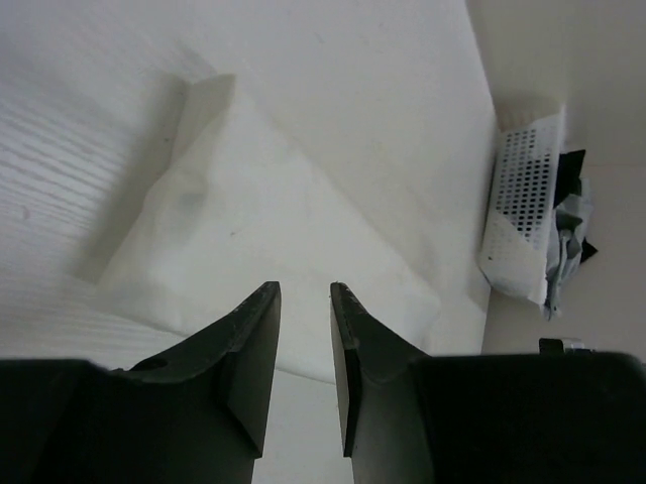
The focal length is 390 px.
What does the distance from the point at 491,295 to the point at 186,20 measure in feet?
2.715

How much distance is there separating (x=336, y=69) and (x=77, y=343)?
237 mm

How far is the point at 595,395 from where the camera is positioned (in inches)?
1.26

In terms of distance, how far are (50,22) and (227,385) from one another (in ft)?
0.473

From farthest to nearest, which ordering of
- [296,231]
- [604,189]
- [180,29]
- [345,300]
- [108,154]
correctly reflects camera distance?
[604,189] → [296,231] → [180,29] → [108,154] → [345,300]

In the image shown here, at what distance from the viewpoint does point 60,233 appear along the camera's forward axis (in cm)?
14.4

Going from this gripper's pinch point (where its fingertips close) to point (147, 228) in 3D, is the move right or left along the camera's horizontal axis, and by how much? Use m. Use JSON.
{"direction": "left", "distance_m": 0.069}

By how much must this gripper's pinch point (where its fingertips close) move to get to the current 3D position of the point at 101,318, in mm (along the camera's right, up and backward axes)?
(-83, -12, -10)

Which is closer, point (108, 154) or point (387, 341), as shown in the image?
point (387, 341)

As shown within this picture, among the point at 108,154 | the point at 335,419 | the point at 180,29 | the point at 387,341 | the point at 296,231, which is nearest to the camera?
the point at 387,341

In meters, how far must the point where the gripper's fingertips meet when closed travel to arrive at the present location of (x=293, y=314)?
0.120

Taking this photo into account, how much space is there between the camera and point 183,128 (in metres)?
0.183

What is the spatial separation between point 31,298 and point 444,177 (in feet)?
1.520

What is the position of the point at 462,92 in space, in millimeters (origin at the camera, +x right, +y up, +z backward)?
(202, 213, -537)

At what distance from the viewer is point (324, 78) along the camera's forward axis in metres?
0.271

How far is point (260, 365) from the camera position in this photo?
111 mm

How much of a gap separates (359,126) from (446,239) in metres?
0.274

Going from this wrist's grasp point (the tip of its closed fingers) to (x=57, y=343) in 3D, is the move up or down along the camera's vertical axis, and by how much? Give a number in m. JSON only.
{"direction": "down", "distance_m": 0.019}

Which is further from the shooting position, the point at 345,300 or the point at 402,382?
the point at 345,300

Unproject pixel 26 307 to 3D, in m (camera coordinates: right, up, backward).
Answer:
(-0.102, -0.021, -0.137)

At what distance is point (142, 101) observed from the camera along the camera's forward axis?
0.166 meters

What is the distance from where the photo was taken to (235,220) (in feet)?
0.708

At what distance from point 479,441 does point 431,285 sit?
19.21 inches

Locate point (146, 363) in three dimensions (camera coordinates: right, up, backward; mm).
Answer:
(-33, -23, -77)

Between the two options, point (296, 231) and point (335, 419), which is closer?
point (296, 231)

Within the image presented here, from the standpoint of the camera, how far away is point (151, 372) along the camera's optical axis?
0.068 metres

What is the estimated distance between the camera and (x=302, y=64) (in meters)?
0.250
